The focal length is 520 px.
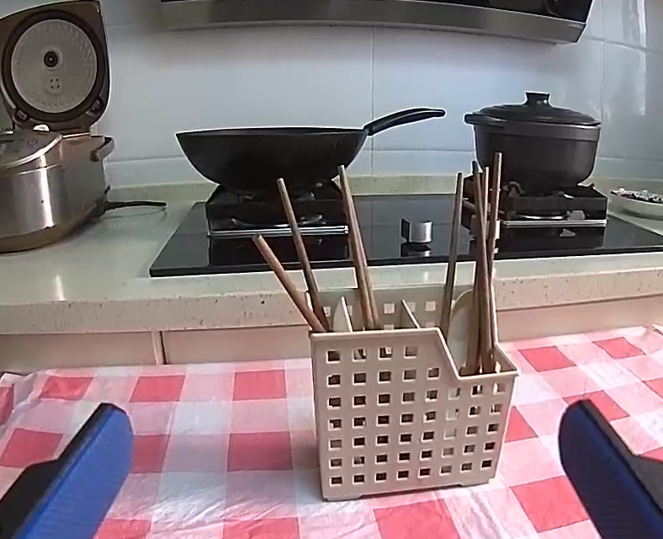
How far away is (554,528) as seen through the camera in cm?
33.4

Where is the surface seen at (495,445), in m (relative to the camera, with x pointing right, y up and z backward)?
(0.128, -0.139, -0.379)

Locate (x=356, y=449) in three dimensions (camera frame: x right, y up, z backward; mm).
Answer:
(18, -132, -368)

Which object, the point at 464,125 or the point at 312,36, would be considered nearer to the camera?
the point at 312,36

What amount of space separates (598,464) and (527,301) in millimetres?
546

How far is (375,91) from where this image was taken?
3.619 ft

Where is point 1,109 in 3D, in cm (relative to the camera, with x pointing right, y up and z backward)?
(-76.7, 36.6, -98.7)

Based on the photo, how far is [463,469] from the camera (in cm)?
38.7

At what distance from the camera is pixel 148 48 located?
39.77 inches

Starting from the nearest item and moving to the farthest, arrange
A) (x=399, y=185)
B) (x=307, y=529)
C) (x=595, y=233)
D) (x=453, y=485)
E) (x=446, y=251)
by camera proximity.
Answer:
(x=307, y=529) < (x=453, y=485) < (x=446, y=251) < (x=595, y=233) < (x=399, y=185)

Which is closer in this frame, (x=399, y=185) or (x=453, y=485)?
(x=453, y=485)

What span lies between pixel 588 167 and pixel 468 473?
64.9 cm

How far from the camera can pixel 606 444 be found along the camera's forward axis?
0.304 ft

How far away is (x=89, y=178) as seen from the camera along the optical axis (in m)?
0.86

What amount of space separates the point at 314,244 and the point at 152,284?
24.4cm

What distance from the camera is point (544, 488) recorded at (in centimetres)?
38.1

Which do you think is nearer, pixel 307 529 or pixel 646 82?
pixel 307 529

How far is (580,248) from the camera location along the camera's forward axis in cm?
71.9

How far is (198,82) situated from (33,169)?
457mm

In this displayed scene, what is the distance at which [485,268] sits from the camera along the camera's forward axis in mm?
404

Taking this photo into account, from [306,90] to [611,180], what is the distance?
831 millimetres

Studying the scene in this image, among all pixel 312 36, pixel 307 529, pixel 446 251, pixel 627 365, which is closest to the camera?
pixel 307 529

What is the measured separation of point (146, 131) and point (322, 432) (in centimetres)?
91.3
